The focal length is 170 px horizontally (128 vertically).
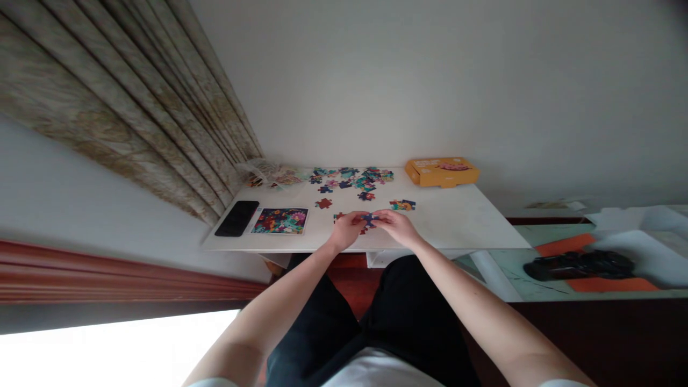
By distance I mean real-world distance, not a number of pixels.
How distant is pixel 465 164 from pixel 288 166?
701 mm

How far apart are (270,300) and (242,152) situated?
603mm

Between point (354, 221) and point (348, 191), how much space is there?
0.213 meters

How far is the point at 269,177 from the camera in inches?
24.45

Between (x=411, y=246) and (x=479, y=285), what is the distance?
131mm

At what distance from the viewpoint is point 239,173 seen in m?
0.639

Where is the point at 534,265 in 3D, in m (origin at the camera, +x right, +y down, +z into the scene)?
(0.695, 0.342, 0.601)

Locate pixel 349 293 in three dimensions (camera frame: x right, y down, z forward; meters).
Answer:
(0.048, 0.739, 0.939)

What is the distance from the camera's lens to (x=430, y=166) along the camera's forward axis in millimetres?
642

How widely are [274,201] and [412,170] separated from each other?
21.22 inches

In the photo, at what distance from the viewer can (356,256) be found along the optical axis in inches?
44.75

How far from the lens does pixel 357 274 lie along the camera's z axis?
102.2 centimetres

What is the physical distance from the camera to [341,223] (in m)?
0.396

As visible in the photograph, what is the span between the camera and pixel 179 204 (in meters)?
0.424

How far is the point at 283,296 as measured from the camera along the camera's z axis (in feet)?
0.934

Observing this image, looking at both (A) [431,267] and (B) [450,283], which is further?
(A) [431,267]

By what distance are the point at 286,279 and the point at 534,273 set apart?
88.1 centimetres

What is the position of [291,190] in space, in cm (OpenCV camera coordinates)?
(-18.7, -2.1, 63.5)

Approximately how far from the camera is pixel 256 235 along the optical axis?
0.490 m
